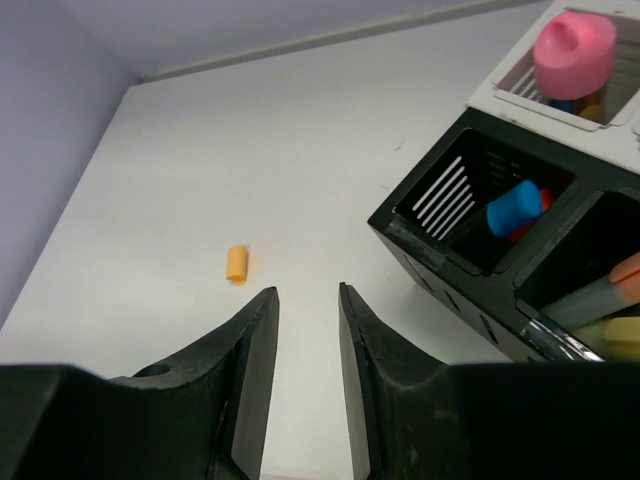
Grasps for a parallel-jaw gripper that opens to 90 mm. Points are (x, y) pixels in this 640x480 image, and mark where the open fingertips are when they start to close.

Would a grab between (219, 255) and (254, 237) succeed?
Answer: No

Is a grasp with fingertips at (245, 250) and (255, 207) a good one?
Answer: No

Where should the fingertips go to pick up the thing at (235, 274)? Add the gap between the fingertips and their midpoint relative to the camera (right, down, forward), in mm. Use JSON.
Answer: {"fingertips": [[224, 282], [256, 248]], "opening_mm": 56, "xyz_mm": [-98, 28, 477]}

